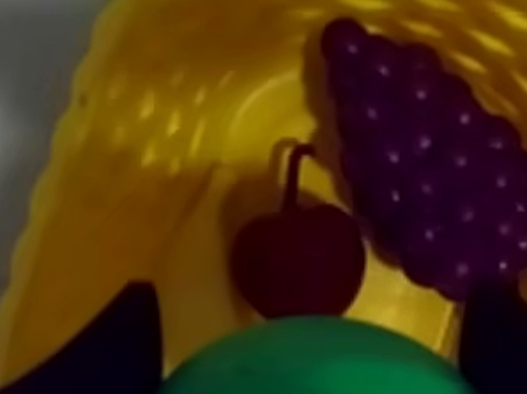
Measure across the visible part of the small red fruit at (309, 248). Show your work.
Real size ≈ 4.8 cm
Endpoints: (263, 217), (362, 284)
Apparent size = √((362 - 263)² + (284 - 217)²) = 120 px
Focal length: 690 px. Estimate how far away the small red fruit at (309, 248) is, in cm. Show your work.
Depth = focal length × real size / apparent size = 690 × 4.8 / 120 = 27.6 cm
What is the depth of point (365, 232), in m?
0.27
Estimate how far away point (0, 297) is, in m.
0.30
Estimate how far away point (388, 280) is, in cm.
27.2
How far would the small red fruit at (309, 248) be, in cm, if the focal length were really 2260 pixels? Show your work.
Depth = focal length × real size / apparent size = 2260 × 4.8 / 120 = 90.4 cm
